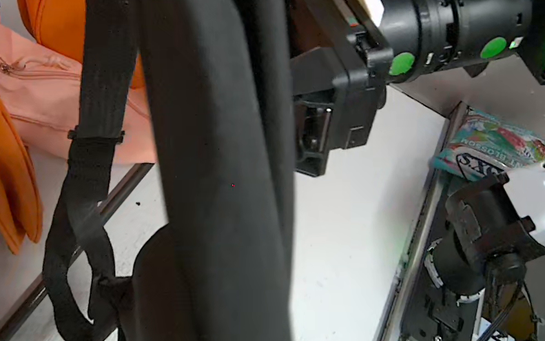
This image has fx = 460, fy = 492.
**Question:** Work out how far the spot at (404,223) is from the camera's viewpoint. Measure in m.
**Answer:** Approximately 0.641 m

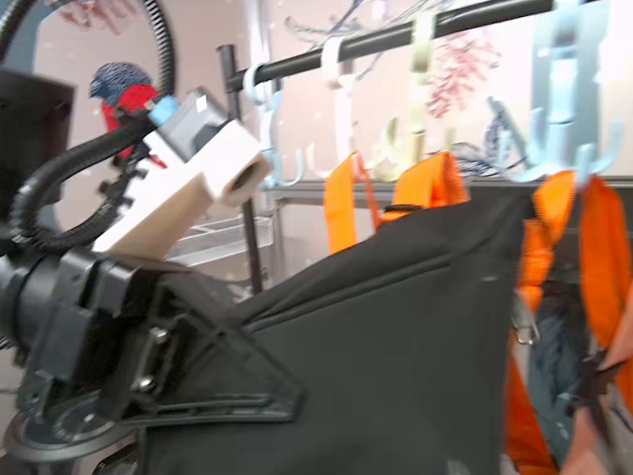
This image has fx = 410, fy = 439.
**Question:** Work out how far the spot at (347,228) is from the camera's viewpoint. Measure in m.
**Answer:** Approximately 0.407 m

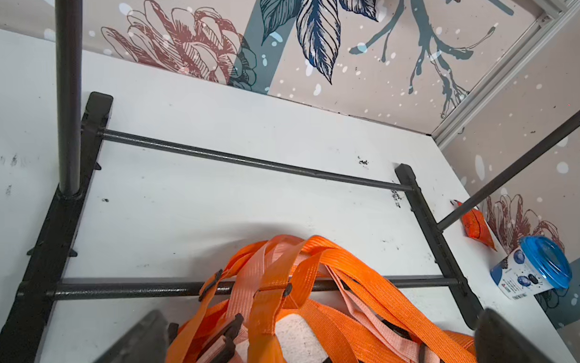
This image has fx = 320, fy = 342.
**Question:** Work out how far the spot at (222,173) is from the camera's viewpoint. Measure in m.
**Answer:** Approximately 0.485 m

